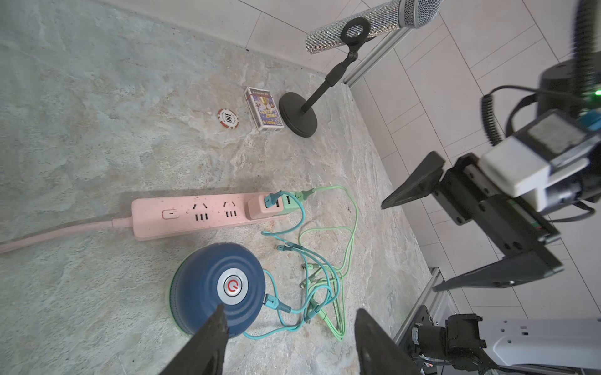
distance from the pink power strip at (x=182, y=214) to the spot at (x=108, y=60): 24 centimeters
viewer distance to the pink power strip at (x=182, y=214): 26 centimeters
camera depth of the spot at (x=260, y=178): 39 centimeters
lens-to-spot at (x=495, y=60) distance: 56 centimeters
distant one of the spot at (x=348, y=210), the spot at (x=108, y=60): The spot at (x=348, y=210)
the spot at (x=334, y=176) camera range: 54 centimeters
camera-nearest of the spot at (x=184, y=180) and the spot at (x=53, y=302): The spot at (x=53, y=302)
